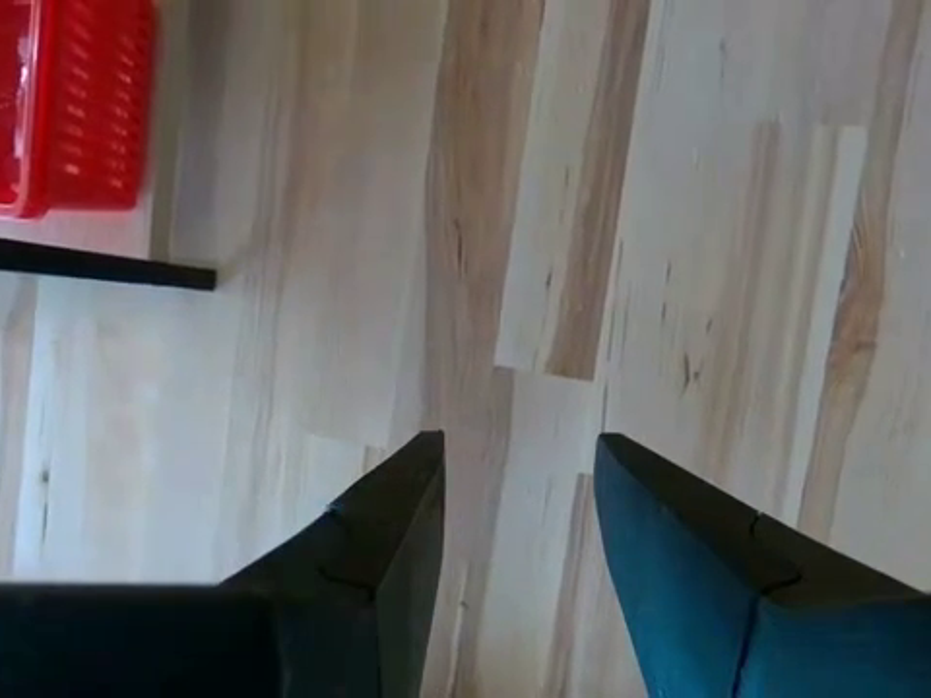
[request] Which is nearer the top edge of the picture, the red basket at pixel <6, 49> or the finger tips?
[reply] The red basket at pixel <6, 49>.
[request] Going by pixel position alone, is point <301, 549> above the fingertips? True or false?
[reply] False.
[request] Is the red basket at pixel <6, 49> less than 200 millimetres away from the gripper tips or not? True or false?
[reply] False.
